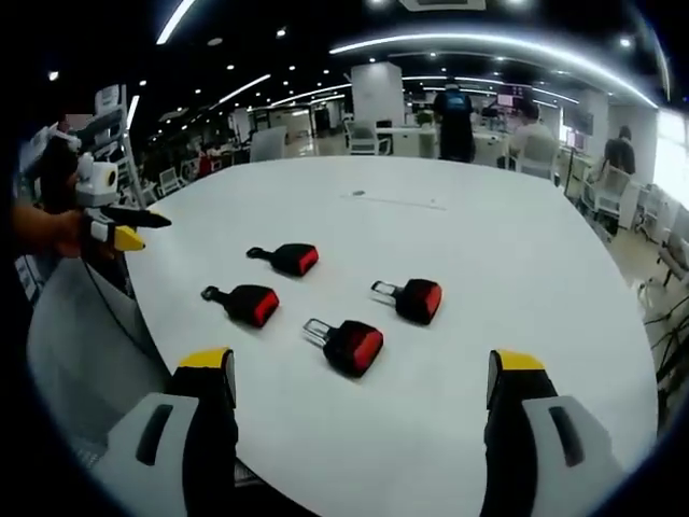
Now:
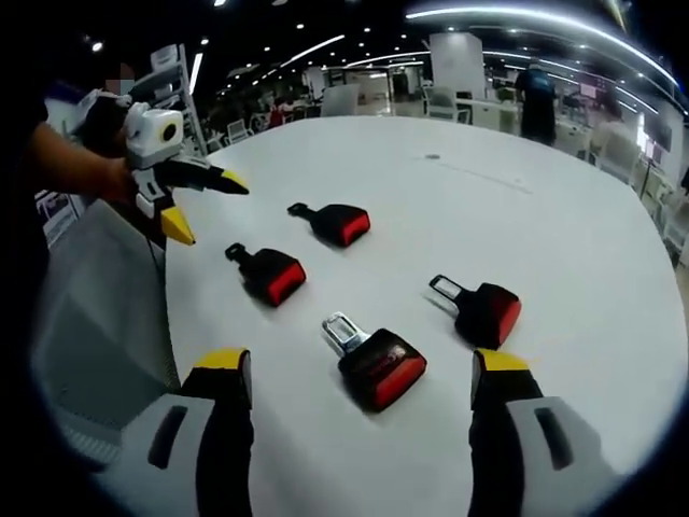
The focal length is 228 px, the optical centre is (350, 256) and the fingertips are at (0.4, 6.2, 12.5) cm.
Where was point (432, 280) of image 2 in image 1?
[372, 285]
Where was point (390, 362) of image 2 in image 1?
[357, 337]
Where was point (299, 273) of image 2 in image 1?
[274, 298]
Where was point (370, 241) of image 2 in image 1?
[321, 269]
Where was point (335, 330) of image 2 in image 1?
[313, 328]
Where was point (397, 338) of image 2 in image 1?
[359, 323]
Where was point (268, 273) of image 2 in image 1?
[249, 302]
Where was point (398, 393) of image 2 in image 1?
[369, 358]
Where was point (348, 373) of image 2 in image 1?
[331, 354]
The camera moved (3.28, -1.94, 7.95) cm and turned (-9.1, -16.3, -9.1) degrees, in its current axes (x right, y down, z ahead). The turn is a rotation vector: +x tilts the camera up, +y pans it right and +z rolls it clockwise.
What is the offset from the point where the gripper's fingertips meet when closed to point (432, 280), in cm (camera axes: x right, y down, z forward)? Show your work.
Same point in image 1: (372, 285)
Lens distortion: small
With the camera's turn undone = (372, 285) rotated by (9.1, 16.3, 9.1) degrees = (438, 258)
Parallax in y = 258 - 280 = -22 px
Pixels from centre = 258 - 256 = 2 px
Depth = (focal length * move down - pixels from centre * move ahead) / parallax = (228 * (-1.94) - 2 * 7.95) / (-22) = (-442.32 - 15.9) / (-22) = -458.22 / (-22) = 20.8 cm
Right of the camera ≈ 7.8 cm
Down from the camera ≈ 2.3 cm
Offset = (right, down, depth) - fingertips = (7.8, 2.3, 20.8) - (0.4, 6.2, 12.5) = (7.4, -3.9, 8.3) cm
Would closing now pinch that exact spot? no
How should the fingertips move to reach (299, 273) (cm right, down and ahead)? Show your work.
Same point in image 1: (274, 298)
Lens distortion: too large to triangulate
Depth by eye ≈ 23.3 cm
Right of the camera = (x - centre x) * depth / focal length = (299 - 350) * 23.3 / 228 = -5.2 cm
Down from the camera = (y - centre y) * depth / focal length = (273 - 256) * 23.3 / 228 = 1.7 cm
Offset = (right, down, depth) - fingertips = (-5.2, 1.7, 23.3) - (0.4, 6.2, 12.5) = (-5.6, -4.5, 10.8) cm
Would closing now pinch that exact spot? no
